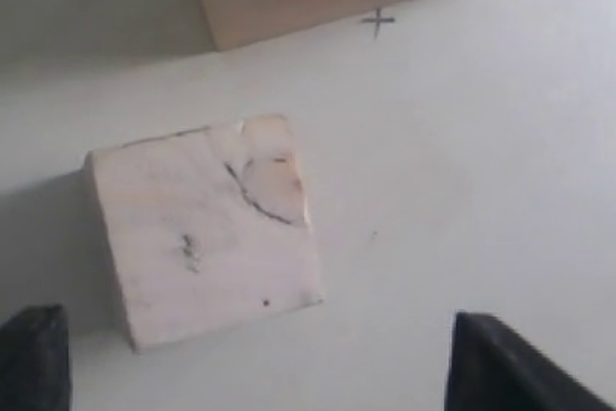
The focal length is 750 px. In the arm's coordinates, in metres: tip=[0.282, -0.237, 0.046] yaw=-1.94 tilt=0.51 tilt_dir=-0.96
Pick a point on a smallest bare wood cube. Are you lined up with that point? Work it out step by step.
Smallest bare wood cube: pixel (204, 207)
Spot straight below the gripper: (230, 338)
Gap right in the image ≈ -0.005 m
Gap up in the image ≈ 0.025 m
Image right, in the arm's axes = (cos(yaw), sin(yaw)) = (cos(-1.94), sin(-1.94)) = (-0.361, -0.933)
Image up, in the arm's axes = (-sin(yaw), cos(yaw)) = (0.933, -0.361)
Move = gap right * image right + gap up * image up = -0.005 * (-0.361, -0.933) + 0.025 * (0.933, -0.361) = (0.025, -0.004) m
New position = tip + move = (0.282, -0.237) + (0.025, -0.004) = (0.307, -0.241) m
Length of the move = sqrt(0.025^2 + (-0.004)^2) = 0.025 m
Lined up (within 0.02 m)? 0.025 >= 0.02, so no
